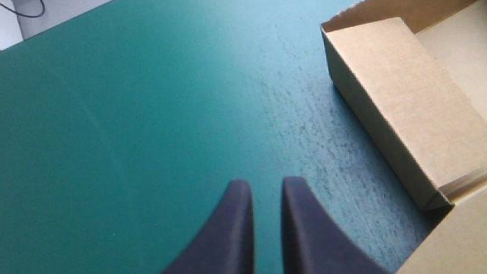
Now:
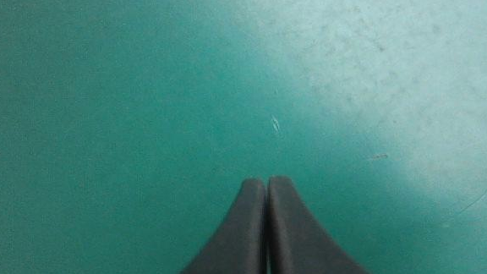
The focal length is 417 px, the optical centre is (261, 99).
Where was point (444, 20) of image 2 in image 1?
out of view
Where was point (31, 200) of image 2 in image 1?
out of view
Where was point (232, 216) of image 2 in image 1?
on the gripper
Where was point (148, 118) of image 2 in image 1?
out of view
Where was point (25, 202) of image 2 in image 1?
out of view
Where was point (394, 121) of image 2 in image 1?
out of view
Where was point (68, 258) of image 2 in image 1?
out of view
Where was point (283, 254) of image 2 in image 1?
on the gripper
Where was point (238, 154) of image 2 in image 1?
out of view
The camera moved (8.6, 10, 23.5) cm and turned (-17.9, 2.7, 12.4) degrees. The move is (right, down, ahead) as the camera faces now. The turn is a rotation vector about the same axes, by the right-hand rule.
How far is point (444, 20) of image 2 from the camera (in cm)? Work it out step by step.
Same point in image 1: out of view, so can't triangulate
Depth by eye ~ 19.1 cm
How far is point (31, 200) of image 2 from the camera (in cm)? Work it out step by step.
Same point in image 1: out of view, so can't triangulate
Depth by eye ~ 23.6 cm
